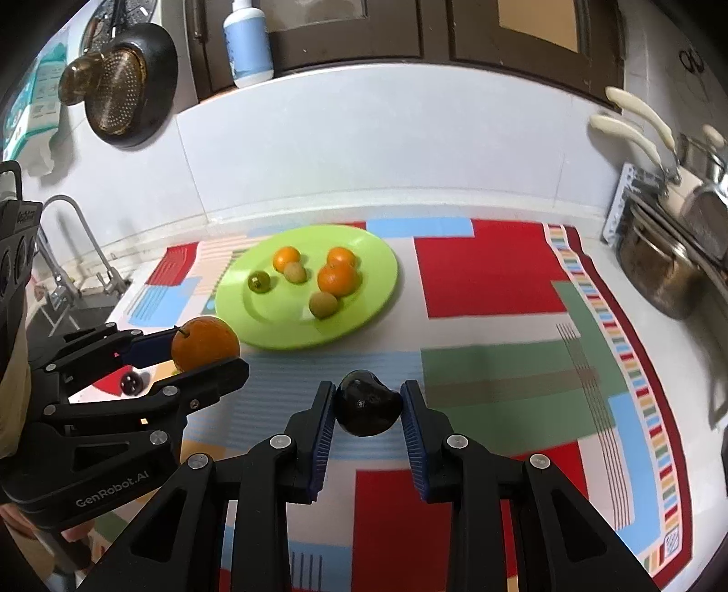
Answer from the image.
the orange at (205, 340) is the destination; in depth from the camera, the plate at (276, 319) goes closer
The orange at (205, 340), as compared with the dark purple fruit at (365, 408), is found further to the left in the image.
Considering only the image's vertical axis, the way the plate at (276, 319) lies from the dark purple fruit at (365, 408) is up.
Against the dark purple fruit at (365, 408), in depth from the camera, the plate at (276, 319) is farther.
